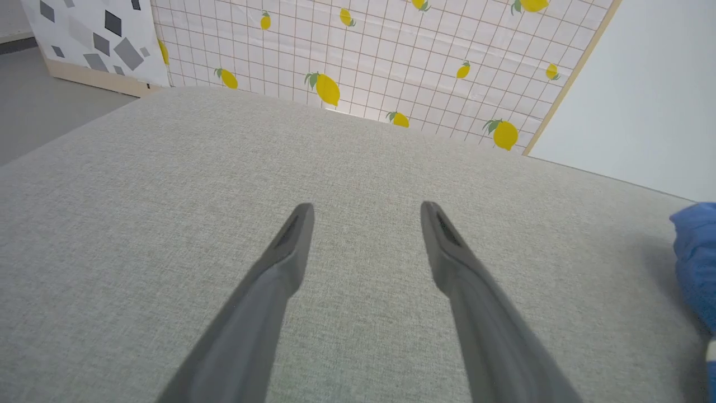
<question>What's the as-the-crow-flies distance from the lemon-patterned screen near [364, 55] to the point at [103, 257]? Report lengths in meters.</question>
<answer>0.785</answer>
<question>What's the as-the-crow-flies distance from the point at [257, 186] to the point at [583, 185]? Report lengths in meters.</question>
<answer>0.396</answer>
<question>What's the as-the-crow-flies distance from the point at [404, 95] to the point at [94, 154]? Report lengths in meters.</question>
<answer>0.762</answer>
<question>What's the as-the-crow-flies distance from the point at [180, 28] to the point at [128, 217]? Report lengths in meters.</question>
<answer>0.907</answer>
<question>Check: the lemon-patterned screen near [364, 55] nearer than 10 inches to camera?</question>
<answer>no</answer>
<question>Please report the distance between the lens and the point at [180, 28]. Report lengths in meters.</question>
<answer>0.820</answer>
